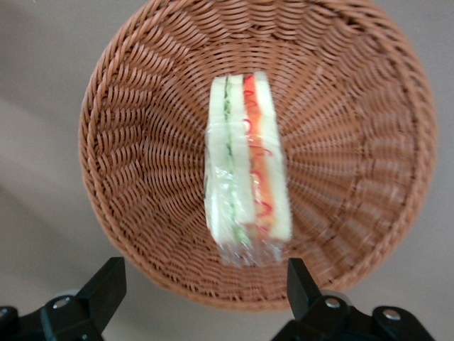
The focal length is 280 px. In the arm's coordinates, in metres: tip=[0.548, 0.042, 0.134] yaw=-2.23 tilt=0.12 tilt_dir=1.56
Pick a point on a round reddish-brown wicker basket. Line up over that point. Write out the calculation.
Round reddish-brown wicker basket: pixel (142, 141)
Where the gripper would land: (229, 193)
Offset right in the picture ≈ -0.086 m
Offset up in the picture ≈ 0.056 m
Picture right, in the arm's axes = (cos(yaw), sin(yaw)) = (cos(-2.23), sin(-2.23)) = (-0.612, -0.790)
Picture up, in the arm's axes = (-sin(yaw), cos(yaw)) = (0.790, -0.612)
Move = offset right × picture right + offset up × picture up = -0.086 × (-0.612, -0.790) + 0.056 × (0.790, -0.612) = (0.097, 0.034) m
New position = tip + move = (0.548, 0.042) + (0.097, 0.034) = (0.645, 0.076) m
Length of the move = √(0.097² + 0.034²) = 0.103 m
Lined up before moving (within 0.02 m)? 0.103 ≥ 0.02, so no
